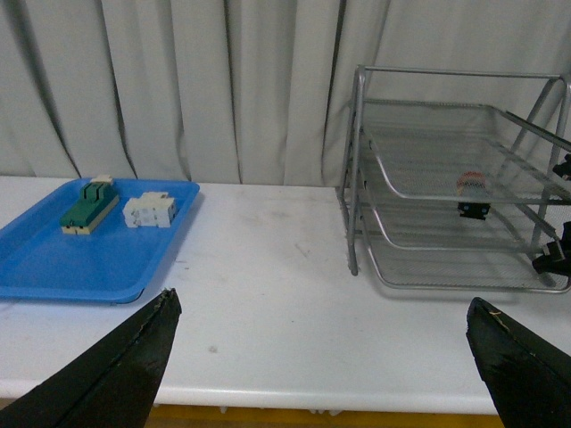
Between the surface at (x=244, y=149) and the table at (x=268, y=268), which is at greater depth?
surface at (x=244, y=149)
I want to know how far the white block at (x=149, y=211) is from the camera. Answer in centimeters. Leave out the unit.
60
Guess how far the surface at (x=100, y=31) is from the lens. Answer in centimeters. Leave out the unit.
59
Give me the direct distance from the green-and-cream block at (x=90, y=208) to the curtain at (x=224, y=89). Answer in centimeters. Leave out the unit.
31
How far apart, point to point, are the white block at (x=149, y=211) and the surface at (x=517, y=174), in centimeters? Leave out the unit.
61
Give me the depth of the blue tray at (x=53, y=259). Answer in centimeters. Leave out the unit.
53
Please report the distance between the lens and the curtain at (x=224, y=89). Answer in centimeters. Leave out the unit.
63
